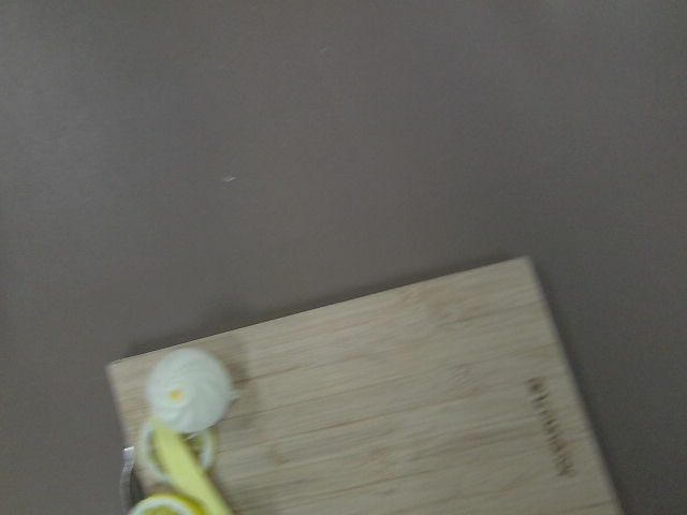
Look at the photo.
Could you tell me how far apart point (x=628, y=249) and point (x=144, y=269) really are (centimetres)? -> Close to 37.7 cm.
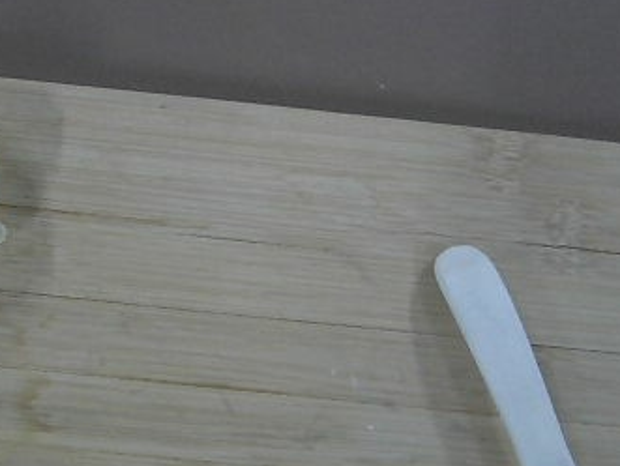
Could you tell me how far apart point (x=398, y=218) and point (x=366, y=429) really are (centimetres)? -> Close to 6.6 cm.
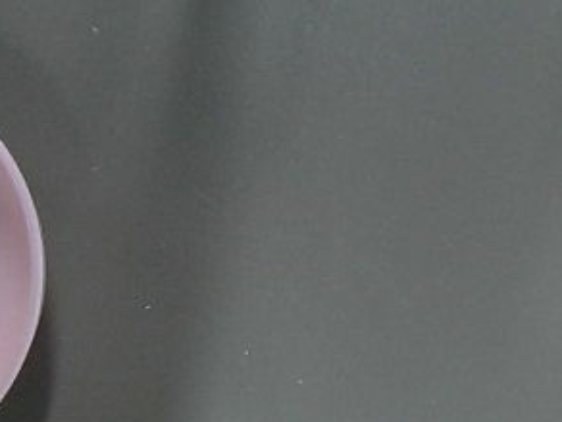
Could you tell me how far apart point (x=29, y=35) and point (x=476, y=197) really are (centimetres)? -> Close to 17.2 cm.
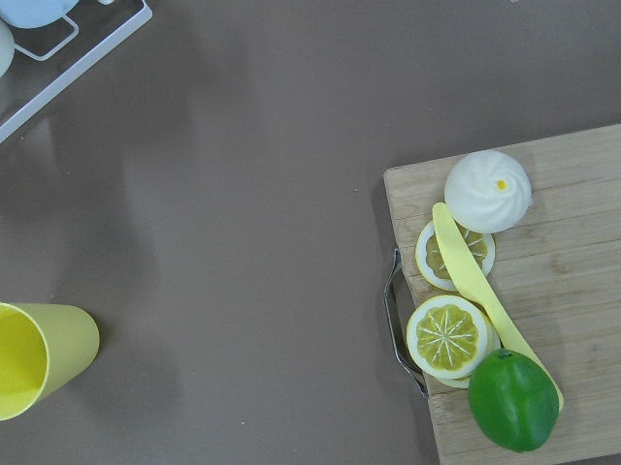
Could you tell me how far apart point (x=209, y=338) and point (x=492, y=319) really are (centimetres)? -> Close to 21.8 cm.
